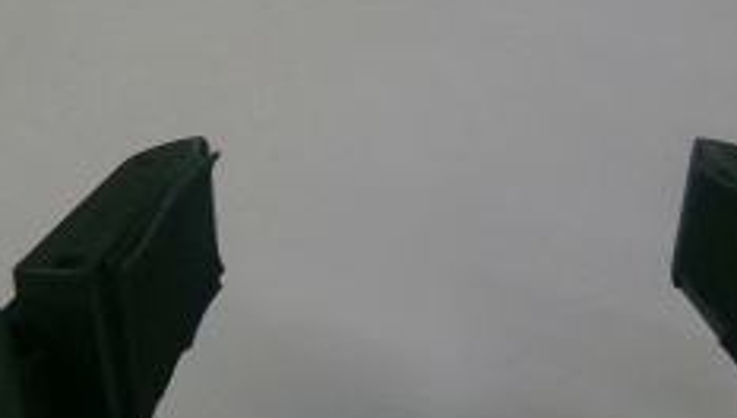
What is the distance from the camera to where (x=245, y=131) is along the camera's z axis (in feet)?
0.774

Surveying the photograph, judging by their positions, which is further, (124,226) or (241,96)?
(241,96)

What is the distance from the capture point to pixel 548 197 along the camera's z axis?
200 millimetres

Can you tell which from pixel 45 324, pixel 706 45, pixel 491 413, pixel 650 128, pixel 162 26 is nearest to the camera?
pixel 45 324

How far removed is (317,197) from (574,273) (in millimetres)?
78

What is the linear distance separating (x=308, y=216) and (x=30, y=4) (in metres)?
0.200

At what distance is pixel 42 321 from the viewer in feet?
0.229

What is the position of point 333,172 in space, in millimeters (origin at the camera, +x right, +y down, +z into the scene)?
(-11, -12, 217)

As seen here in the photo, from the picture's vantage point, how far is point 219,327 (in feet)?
0.597

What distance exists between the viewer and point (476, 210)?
7.87 inches

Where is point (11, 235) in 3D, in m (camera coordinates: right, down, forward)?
(-0.108, 0.008, 0.213)

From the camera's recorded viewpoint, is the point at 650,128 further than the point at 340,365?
Yes

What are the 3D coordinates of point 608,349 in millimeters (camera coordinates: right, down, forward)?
(58, 34, 166)

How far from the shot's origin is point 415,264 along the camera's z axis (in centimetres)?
18.9

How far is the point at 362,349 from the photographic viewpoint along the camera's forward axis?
17.3cm

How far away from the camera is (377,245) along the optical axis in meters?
0.195

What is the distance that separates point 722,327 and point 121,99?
8.78 inches

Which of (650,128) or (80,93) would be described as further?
(80,93)

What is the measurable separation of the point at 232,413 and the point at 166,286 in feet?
0.303

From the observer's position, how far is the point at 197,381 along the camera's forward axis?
17.2 cm

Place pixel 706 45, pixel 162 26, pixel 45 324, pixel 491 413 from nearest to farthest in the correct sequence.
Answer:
pixel 45 324 → pixel 491 413 → pixel 706 45 → pixel 162 26

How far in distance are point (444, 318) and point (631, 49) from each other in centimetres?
13.5

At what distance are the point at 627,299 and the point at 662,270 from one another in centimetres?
1.4
